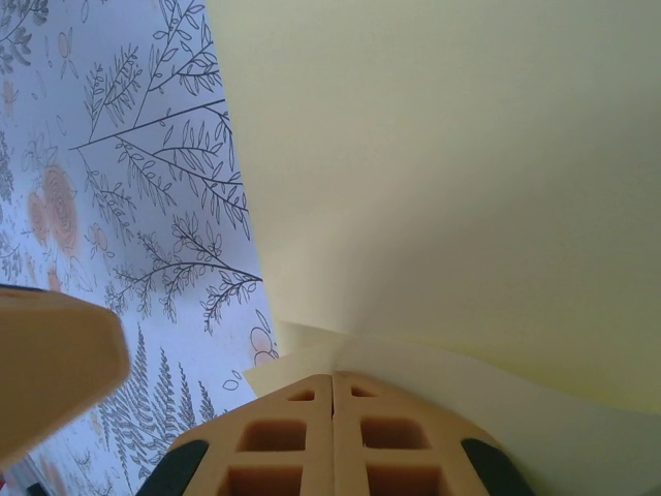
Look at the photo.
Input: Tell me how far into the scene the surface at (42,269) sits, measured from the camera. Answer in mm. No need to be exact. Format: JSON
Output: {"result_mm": 238}
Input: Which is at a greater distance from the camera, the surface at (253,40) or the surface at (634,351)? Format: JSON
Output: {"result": "surface at (253,40)"}
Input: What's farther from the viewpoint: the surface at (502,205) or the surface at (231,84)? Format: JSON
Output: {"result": "surface at (231,84)"}
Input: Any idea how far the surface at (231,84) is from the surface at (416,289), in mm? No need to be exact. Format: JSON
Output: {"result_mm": 66}
